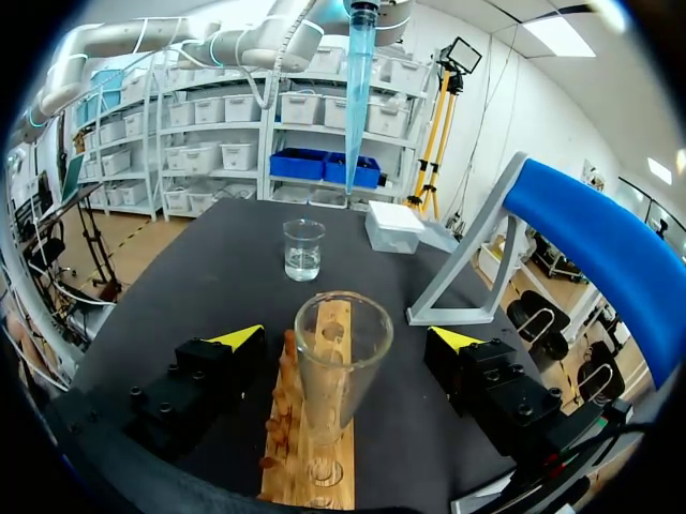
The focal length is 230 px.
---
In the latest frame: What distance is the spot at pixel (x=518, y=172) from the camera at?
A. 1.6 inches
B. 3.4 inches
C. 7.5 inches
C
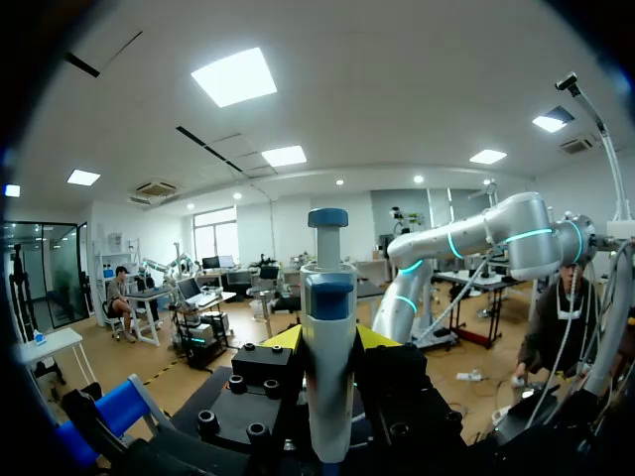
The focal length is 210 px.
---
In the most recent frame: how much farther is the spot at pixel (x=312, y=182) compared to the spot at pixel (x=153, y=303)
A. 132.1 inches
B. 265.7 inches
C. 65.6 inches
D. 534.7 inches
C
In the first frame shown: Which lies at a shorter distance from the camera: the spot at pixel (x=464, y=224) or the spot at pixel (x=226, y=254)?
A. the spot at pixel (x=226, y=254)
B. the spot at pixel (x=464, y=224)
A
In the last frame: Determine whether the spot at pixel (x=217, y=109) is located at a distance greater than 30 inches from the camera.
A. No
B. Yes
B
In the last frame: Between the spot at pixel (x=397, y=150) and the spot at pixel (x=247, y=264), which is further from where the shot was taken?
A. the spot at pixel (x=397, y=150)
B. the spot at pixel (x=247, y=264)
B
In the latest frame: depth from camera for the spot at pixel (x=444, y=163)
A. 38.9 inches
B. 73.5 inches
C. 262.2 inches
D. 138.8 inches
D
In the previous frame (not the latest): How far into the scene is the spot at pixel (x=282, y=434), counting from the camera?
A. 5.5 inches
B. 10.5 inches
A
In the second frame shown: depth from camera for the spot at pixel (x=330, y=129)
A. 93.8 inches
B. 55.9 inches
A
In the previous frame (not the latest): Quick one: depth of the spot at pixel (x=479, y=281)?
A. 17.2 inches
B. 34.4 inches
A
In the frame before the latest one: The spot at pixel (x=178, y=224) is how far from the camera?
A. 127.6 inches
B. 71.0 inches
B
